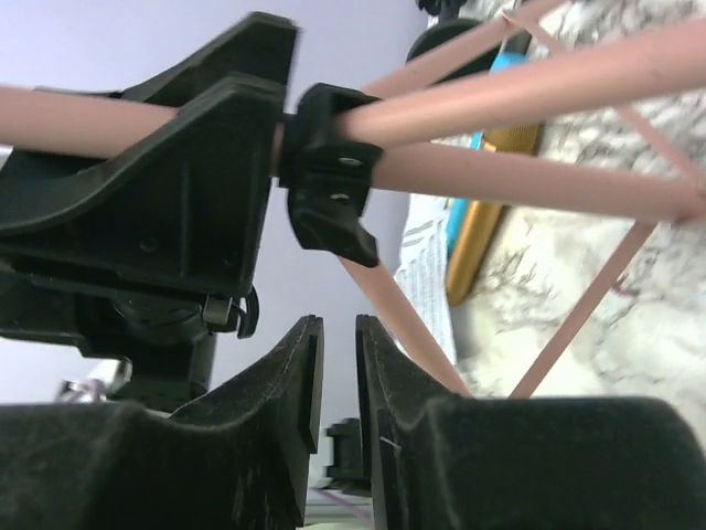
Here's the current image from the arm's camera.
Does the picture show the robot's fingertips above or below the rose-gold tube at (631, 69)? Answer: below
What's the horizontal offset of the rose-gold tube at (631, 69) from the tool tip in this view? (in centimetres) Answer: 6.2 cm right
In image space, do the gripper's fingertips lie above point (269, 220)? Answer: no
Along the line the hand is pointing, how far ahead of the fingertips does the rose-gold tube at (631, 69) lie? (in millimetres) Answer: approx. 6 mm
